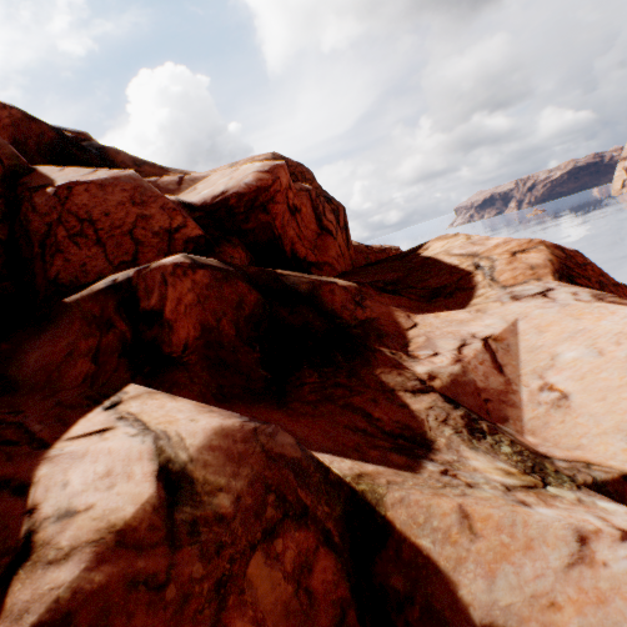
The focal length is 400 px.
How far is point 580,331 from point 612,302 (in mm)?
1629

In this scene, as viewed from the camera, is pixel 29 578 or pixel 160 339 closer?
pixel 29 578

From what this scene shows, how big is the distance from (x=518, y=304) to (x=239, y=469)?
1045cm

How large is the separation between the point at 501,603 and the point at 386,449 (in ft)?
9.39

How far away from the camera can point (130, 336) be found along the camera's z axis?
850 centimetres

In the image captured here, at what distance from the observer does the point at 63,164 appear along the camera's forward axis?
18.5m

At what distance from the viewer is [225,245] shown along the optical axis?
1459 cm

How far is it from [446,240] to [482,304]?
7.30 m

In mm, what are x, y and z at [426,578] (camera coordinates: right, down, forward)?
(1397, 3301, 4824)

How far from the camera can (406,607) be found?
4.67m

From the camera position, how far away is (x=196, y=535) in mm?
4061

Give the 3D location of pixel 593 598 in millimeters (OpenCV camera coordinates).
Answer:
(3187, 3259, 4484)

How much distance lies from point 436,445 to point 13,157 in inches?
643

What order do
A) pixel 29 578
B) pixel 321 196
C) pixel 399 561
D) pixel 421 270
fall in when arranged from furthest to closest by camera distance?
pixel 321 196, pixel 421 270, pixel 399 561, pixel 29 578

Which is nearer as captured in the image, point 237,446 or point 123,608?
point 123,608

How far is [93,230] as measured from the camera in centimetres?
1194

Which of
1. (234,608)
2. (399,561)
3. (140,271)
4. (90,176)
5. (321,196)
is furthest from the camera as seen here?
(321,196)

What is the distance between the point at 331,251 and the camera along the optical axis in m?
19.5

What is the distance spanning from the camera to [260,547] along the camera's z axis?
427cm

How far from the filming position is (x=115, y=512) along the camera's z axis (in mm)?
4022

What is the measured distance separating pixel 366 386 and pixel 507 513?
420cm

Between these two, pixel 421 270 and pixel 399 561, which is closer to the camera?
pixel 399 561

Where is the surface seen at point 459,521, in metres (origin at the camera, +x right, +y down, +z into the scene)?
(1.94, 2.79, 5.25)
